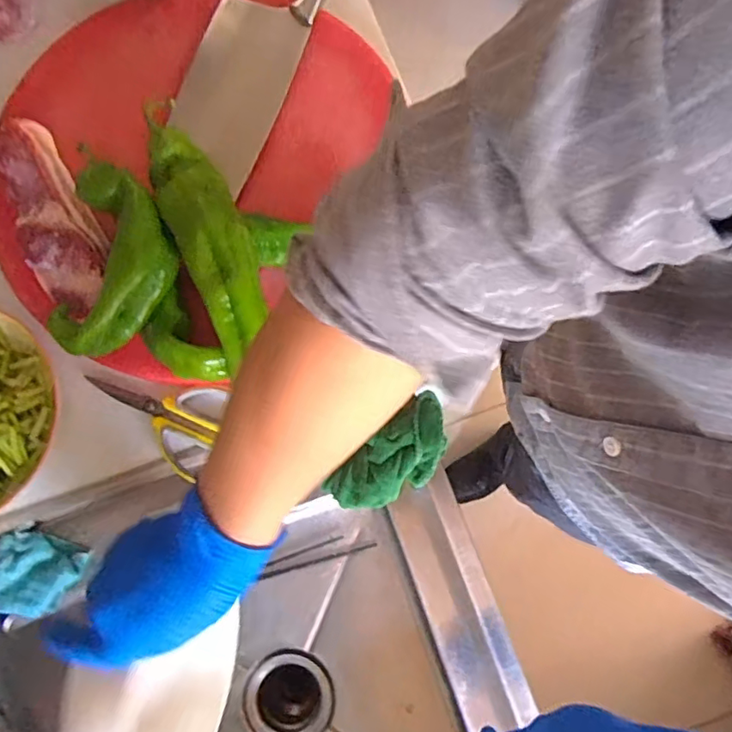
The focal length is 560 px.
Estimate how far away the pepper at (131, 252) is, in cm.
45.5
